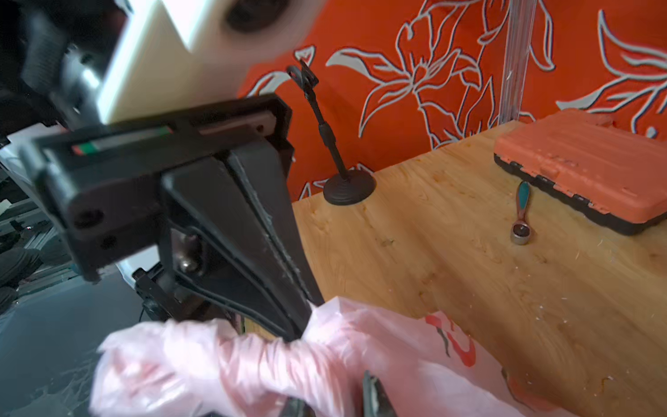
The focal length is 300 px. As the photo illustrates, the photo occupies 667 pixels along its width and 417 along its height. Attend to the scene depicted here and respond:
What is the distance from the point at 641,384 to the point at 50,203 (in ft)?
1.540

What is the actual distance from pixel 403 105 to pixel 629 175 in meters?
0.432

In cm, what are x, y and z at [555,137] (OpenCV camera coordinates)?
(40.5, -12.0, 54.9)

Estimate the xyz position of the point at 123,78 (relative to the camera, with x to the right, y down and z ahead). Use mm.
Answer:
(-70, -40, 104)

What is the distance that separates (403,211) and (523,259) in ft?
0.707

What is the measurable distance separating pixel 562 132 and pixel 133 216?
681 millimetres

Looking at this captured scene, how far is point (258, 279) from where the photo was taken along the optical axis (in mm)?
116

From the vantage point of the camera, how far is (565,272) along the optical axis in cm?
39.9

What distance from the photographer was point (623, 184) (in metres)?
0.421

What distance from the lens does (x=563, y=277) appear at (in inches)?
15.54

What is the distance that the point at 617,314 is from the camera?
341mm

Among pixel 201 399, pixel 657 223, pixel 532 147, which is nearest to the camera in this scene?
pixel 201 399

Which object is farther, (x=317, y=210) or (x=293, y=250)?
(x=317, y=210)

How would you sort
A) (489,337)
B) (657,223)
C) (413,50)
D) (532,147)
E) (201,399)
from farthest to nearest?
1. (413,50)
2. (532,147)
3. (657,223)
4. (489,337)
5. (201,399)

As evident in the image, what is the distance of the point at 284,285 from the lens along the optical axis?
11.6cm

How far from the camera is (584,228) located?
0.449 metres

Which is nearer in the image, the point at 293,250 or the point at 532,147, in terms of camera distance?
the point at 293,250

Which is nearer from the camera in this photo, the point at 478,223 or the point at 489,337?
the point at 489,337

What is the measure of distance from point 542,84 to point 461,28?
8.81 inches

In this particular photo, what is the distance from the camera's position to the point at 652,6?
47.7 cm

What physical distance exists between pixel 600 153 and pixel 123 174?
24.96 inches

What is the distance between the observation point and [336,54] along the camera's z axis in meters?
0.627

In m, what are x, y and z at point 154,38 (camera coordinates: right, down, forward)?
(-0.056, -0.049, 0.098)
